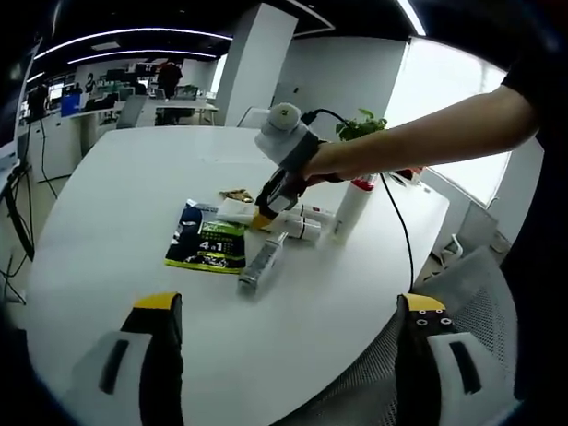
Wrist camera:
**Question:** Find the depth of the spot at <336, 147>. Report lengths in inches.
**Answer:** 9.3 in

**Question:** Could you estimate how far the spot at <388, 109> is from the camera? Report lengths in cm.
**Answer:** 212.4 cm

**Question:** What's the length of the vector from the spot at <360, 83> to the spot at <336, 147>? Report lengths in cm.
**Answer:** 294.4 cm

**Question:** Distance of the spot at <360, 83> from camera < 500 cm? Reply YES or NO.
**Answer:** YES

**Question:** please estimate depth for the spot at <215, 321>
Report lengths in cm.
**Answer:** 18.9 cm

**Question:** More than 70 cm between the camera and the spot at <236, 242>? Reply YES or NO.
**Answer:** NO

